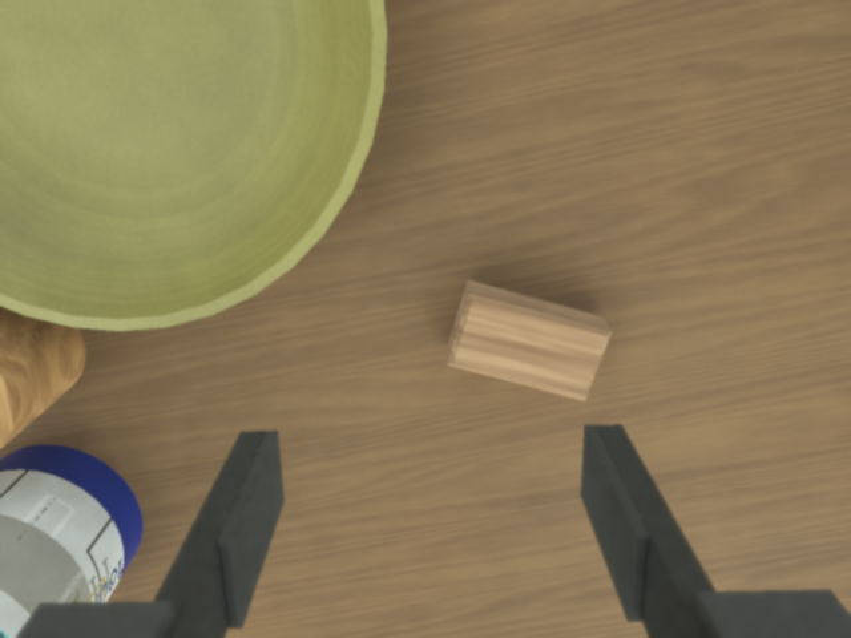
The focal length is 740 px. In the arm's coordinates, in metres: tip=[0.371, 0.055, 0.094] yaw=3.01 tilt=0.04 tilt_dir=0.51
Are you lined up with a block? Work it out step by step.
Block: at (527, 340)
Spot straight below the gripper: (437, 298)
Gap right in the picture: about 0.024 m
Gap up in the picture: about -0.007 m
Picture right, in the arm's axes = (cos(yaw), sin(yaw)) = (cos(3.01), sin(3.01)) = (-0.991, 0.131)
Picture up, in the arm's axes = (-sin(yaw), cos(yaw)) = (-0.131, -0.991)
Move = gap right * picture right + gap up * picture up = 0.024 * (-0.991, 0.131) + (-0.007) * (-0.131, -0.991) = (-0.023, 0.010) m
Target = tip + move = (0.371, 0.055) + (-0.023, 0.010) = (0.348, 0.065) m
Length of the move = sqrt((-0.023)^2 + 0.010^2) = 0.025 m
Lined up (within 0.02 m)? 0.025 >= 0.02, so no
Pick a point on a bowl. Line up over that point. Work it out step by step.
Bowl: at (176, 149)
Spot straight below the gripper: (437, 298)
Gap right in the picture: about -0.066 m
Gap up in the picture: about 0.043 m
Picture right, in the arm's axes = (cos(yaw), sin(yaw)) = (cos(3.01), sin(3.01)) = (-0.991, 0.131)
Picture up, in the arm's axes = (-sin(yaw), cos(yaw)) = (-0.131, -0.991)
Move = gap right * picture right + gap up * picture up = -0.066 * (-0.991, 0.131) + 0.043 * (-0.131, -0.991) = (0.060, -0.051) m
Target = tip + move = (0.371, 0.055) + (0.060, -0.051) = (0.431, 0.004) m
Length of the move = sqrt(0.060^2 + (-0.051)^2) = 0.079 m
Lined up to begin with (within 0.02 m)? 0.079 >= 0.02, so no
